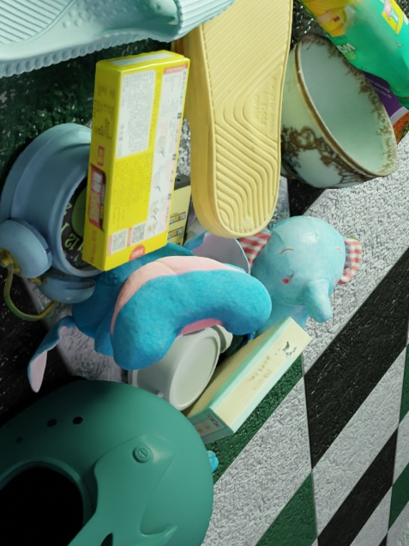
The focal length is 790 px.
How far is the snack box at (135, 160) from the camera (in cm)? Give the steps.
Edge pixels: (143, 53), (119, 266)
Real size ~ 15.7 cm
Size in pixels = sqrt((143 - 119)**2 + (266 - 53)**2) = 214 px
Depth = focal length * real size / size in pixels = 790 * 15.7 / 214 = 58.0 cm
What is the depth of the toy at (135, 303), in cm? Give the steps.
Edge pixels: (27, 369), (267, 289)
Real size ~ 21.2 cm
Size in pixels = sqrt((267 - 27)**2 + (369 - 289)**2) = 253 px
Depth = focal length * real size / size in pixels = 790 * 21.2 / 253 = 66.2 cm
